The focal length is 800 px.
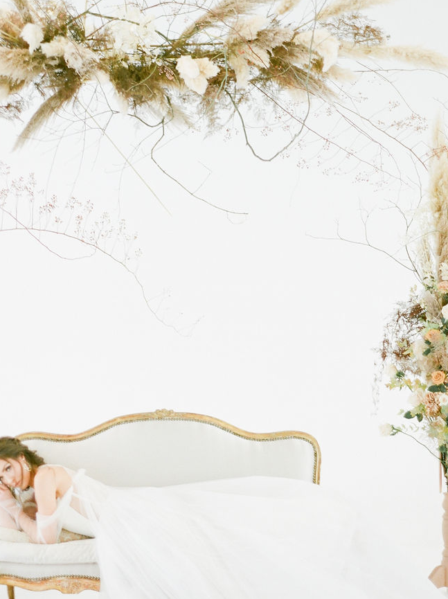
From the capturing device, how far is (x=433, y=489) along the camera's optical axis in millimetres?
4810

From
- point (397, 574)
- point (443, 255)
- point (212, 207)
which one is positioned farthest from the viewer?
point (212, 207)

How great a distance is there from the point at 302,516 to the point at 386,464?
1.72m

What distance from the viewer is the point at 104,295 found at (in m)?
4.54

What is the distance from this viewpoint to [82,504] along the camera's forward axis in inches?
136

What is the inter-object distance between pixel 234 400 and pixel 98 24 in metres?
2.16

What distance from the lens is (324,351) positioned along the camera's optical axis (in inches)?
185

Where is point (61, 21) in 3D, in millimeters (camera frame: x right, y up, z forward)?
(-713, 1219, 3498)

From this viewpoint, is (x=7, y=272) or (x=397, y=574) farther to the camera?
(x=7, y=272)

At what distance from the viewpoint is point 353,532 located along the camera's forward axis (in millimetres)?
3189

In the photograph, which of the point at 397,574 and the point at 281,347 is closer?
the point at 397,574

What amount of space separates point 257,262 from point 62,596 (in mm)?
2057

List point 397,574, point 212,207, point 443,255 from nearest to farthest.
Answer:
point 397,574
point 443,255
point 212,207

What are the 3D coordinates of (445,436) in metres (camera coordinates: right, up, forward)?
(1.06, -0.65, 3.87)

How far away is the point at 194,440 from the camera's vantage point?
3.91 metres

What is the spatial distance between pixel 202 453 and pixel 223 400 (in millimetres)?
740

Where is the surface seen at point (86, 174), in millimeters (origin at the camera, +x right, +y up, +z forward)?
(-756, 691, 4413)

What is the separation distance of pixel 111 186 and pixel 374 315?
1.70m

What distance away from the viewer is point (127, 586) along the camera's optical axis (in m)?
3.03

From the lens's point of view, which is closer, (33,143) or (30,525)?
(30,525)

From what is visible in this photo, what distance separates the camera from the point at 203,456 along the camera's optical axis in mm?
3895

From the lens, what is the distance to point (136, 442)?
3903 mm

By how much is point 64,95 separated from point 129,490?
180 cm
